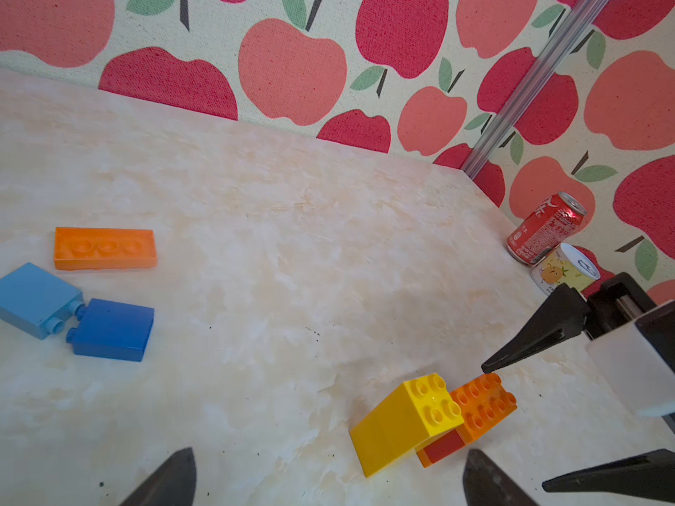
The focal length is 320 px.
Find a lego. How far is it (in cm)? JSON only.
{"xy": [88, 247], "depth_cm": 23.8}
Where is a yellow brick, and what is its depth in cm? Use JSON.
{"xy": [419, 411], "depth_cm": 18.7}
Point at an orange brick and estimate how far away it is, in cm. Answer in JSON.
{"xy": [483, 401], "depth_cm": 24.1}
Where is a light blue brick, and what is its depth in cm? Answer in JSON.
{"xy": [30, 297], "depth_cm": 19.9}
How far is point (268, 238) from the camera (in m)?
0.349
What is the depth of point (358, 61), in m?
0.549
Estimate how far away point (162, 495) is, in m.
0.077
